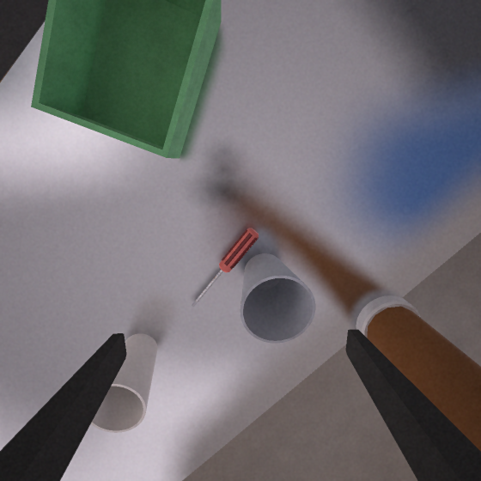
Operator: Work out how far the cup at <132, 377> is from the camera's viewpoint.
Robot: 12.5 in
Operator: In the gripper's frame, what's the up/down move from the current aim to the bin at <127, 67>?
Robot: 7.0 in up
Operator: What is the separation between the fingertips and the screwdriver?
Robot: 9.4 in
